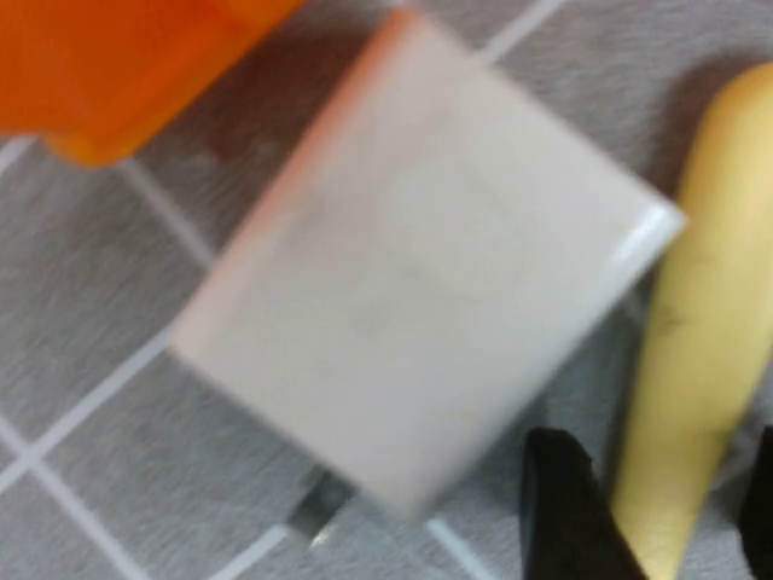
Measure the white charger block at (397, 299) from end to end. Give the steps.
True size ≈ 5.2 cm
Endpoints: (291, 438), (545, 109)
Size in the image = √((545 - 291)² + (438 - 109)²) = 416 px
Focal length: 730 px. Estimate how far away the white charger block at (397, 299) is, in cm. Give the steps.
Distance = focal length × true size / size in the image = 730 × 5.2 / 416 = 9.1 cm
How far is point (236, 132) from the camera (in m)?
0.116
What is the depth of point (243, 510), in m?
0.128
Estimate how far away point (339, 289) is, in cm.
9.1
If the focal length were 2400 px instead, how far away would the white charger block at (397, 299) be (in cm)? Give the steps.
Distance = focal length × true size / size in the image = 2400 × 5.2 / 416 = 30.0 cm
